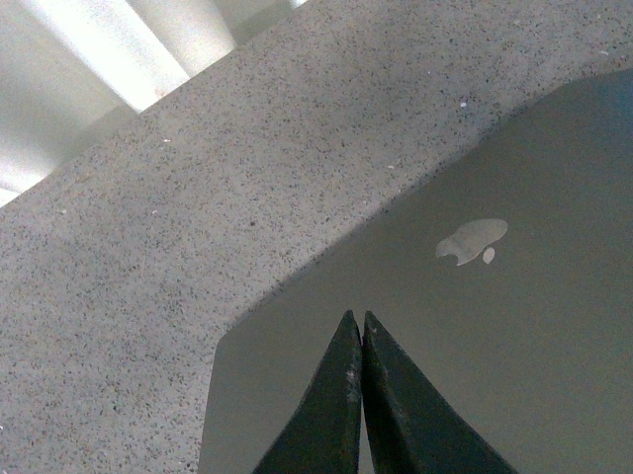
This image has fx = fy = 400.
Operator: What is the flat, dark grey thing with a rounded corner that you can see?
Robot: It looks like a closed laptop.
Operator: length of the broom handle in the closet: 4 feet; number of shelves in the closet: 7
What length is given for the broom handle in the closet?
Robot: The broom handle's length is given as 4 feet.
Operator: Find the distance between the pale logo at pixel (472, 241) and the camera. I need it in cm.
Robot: The pale logo at pixel (472, 241) sits 25.8 centimetres from the camera.
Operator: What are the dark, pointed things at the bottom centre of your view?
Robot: They are the fingers of my gripper.
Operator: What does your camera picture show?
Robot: A dark grey laptop lid with a pale apple-shaped logo lies on a speckled grey surface, with the dark tips of my gripper in front of it and pale, fabric-like folds in the upper left corner.
